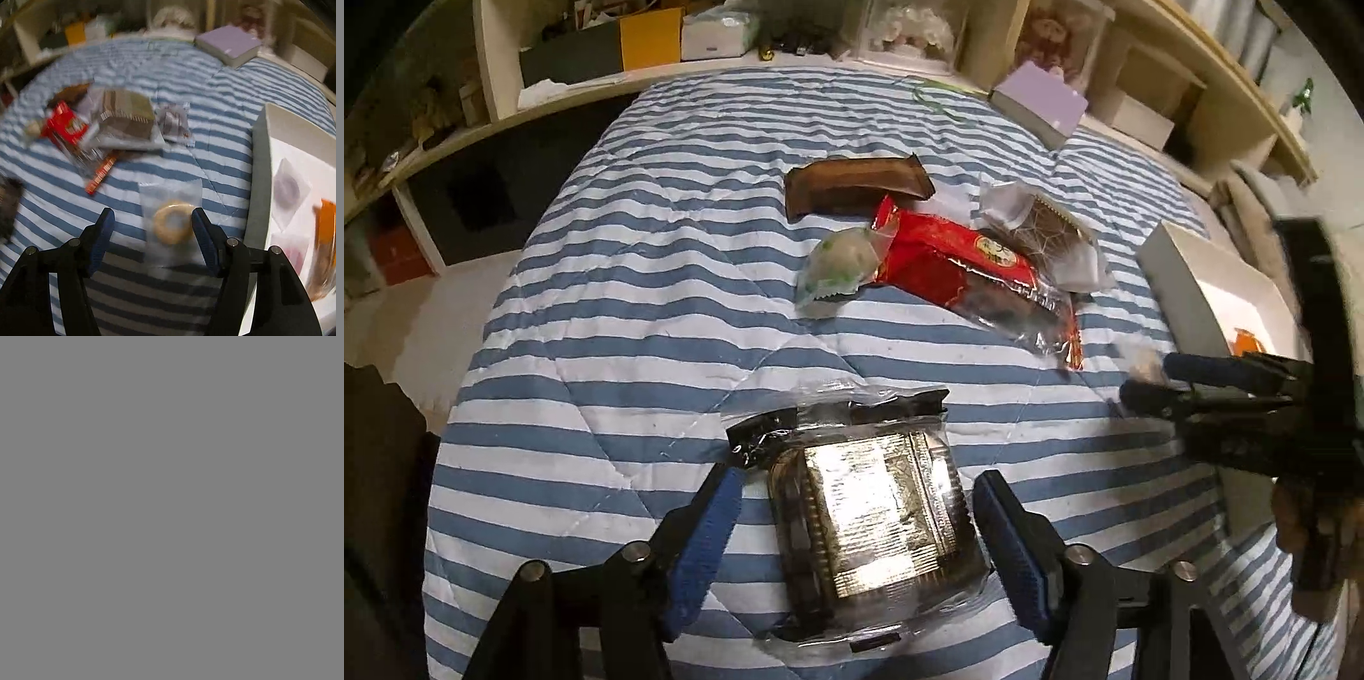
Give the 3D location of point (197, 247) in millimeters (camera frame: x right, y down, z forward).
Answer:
(27, 69, 126)

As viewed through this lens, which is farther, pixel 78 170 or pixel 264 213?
pixel 78 170

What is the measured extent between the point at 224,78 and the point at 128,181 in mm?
224

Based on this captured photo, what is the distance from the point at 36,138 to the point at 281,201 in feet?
1.039

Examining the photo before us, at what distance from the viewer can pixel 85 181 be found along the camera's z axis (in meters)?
0.145

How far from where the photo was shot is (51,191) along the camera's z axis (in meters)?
0.137

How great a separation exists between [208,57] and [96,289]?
38.7 cm

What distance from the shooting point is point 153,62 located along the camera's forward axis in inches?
9.33

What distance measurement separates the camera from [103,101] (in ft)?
0.433

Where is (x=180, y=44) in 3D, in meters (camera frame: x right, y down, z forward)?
(0.035, -0.267, 0.269)

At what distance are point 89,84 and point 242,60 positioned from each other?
0.971ft

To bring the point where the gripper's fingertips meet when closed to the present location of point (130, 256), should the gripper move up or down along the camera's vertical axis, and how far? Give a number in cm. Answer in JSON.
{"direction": "down", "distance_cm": 3.9}

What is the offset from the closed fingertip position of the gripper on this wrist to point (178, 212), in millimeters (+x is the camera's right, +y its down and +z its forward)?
(22, 1, 7)

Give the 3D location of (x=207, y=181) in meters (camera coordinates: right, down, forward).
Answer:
(0.039, 0.013, 0.151)

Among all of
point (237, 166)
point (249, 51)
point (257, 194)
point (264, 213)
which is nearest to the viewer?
point (264, 213)

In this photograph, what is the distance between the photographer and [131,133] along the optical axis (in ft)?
0.441

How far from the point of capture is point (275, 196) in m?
0.141

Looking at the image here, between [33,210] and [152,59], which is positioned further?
[152,59]

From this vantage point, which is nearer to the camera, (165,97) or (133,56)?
(165,97)

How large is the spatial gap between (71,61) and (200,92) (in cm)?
31.4

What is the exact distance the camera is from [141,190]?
5.74 inches

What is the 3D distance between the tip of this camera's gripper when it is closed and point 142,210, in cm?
1.4

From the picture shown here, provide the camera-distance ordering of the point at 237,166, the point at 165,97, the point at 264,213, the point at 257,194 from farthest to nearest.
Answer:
the point at 165,97 > the point at 237,166 > the point at 257,194 > the point at 264,213

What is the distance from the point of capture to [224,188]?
14.9cm

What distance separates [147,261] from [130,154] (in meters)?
0.105

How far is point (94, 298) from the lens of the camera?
9.5 cm

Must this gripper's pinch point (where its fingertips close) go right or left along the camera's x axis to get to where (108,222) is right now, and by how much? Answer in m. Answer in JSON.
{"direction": "left", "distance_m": 0.029}
